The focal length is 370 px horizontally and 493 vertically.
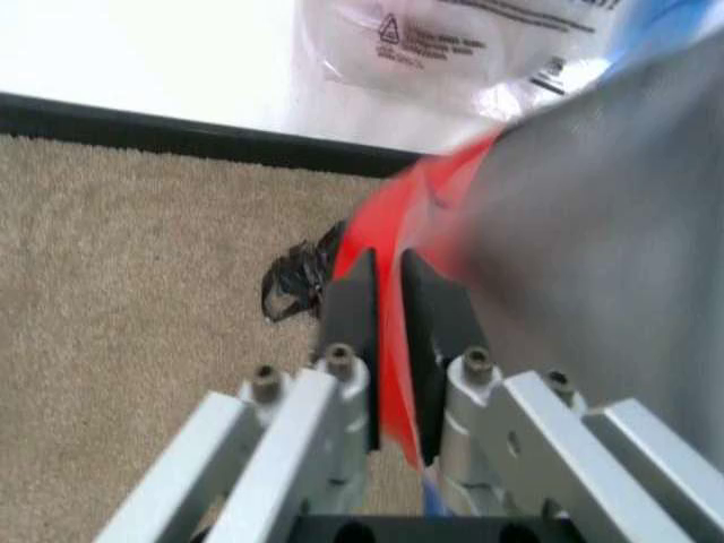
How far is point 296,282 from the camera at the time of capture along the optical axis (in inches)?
19.14

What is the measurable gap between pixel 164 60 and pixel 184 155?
0.118m

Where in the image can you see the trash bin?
(396, 226)

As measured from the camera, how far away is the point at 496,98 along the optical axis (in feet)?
1.316

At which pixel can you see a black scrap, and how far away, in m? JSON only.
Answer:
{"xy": [296, 277], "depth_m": 0.488}

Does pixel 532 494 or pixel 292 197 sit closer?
pixel 532 494

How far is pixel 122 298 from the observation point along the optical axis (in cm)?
41.1

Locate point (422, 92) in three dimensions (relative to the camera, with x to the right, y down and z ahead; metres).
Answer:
(0.063, -0.139, 0.378)

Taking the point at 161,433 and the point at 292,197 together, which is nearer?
the point at 161,433

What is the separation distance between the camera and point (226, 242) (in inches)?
18.66

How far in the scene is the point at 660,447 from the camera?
0.065m

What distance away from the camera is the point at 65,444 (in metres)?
0.353

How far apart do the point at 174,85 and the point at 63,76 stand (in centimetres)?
10.6

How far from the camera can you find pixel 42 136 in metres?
0.431

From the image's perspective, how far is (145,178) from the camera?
0.460m

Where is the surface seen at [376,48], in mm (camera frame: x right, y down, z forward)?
(14, -158, 344)

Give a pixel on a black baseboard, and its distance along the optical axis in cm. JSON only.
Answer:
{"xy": [170, 129], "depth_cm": 45.2}

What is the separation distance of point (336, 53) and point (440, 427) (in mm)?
314

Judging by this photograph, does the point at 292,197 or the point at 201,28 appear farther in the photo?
the point at 292,197

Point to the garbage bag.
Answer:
(600,226)

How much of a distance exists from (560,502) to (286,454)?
0.047 m
